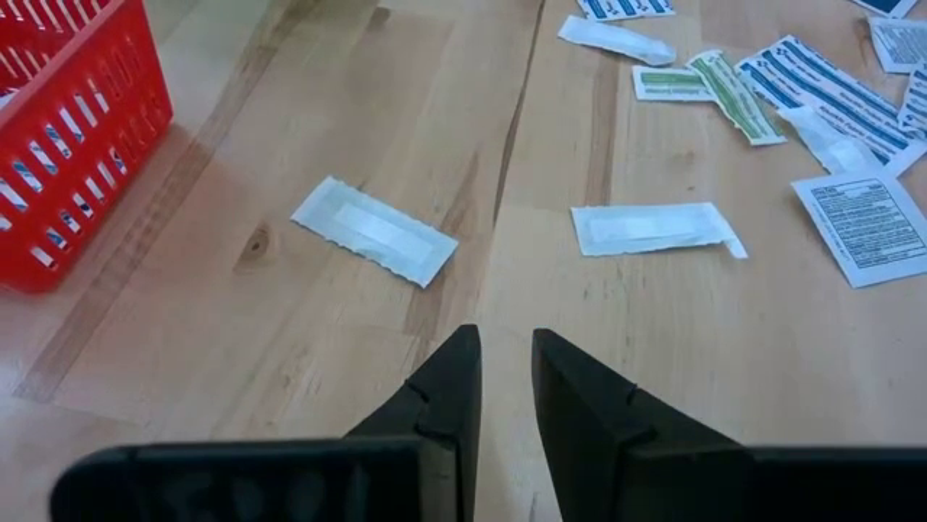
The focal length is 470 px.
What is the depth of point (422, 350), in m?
0.15
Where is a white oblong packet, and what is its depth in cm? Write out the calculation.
Pixel: (339, 212)
Opposite edges: (307, 197), (442, 265)
Span in pixels = √((442 − 307)² + (265 − 197)²) = 151 px
Physical span ≈ 6.0 cm
Depth = focal length × physical span ÷ span in pixels = 470 × 6.0 ÷ 151 = 18.7 cm
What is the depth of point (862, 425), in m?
0.15
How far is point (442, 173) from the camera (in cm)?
19.3
